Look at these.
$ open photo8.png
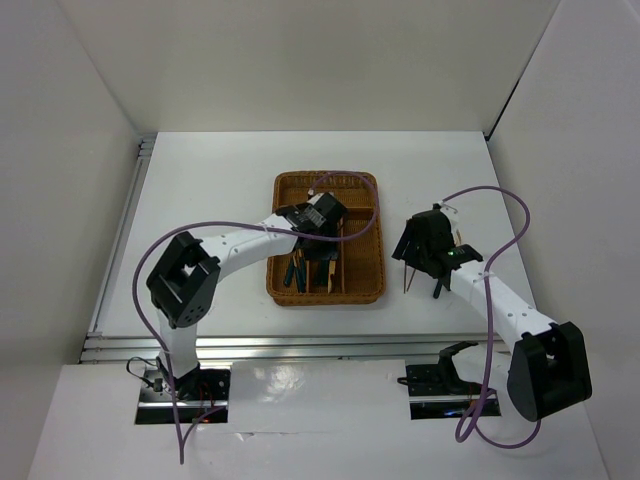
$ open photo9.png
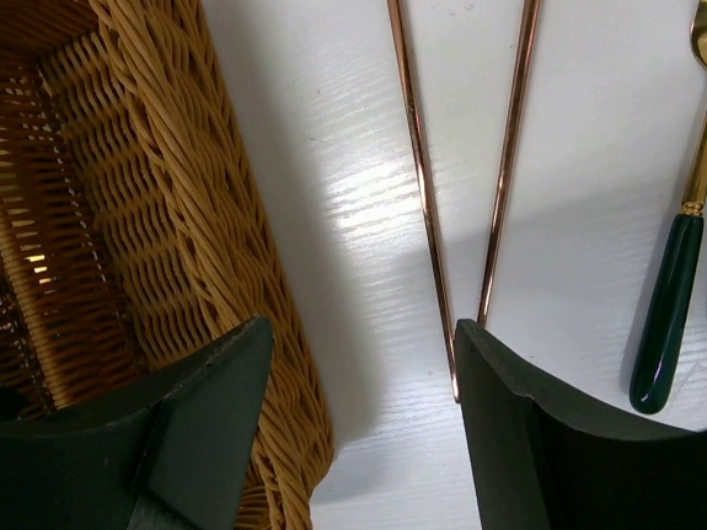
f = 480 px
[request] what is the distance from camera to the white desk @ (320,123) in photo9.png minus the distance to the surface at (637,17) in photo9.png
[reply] approx. 4.8 centimetres
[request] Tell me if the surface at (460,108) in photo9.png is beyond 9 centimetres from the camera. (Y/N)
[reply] Y
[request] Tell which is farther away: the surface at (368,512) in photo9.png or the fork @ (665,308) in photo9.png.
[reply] the surface at (368,512) in photo9.png
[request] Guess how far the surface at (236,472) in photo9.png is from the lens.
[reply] approx. 11.5 centimetres
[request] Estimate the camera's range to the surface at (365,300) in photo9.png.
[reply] approx. 23.3 centimetres
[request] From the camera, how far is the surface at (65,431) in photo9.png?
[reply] approx. 6.3 centimetres
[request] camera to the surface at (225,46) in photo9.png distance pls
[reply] approx. 23.0 centimetres
